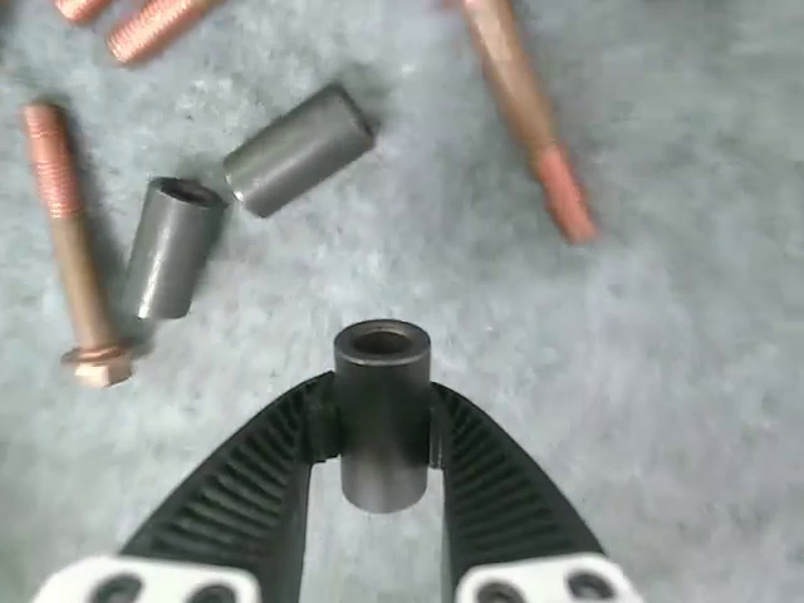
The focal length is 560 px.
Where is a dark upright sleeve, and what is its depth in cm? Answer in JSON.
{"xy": [383, 368], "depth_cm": 11.1}
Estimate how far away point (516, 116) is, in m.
0.13
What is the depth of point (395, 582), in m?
0.20
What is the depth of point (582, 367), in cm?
17.0
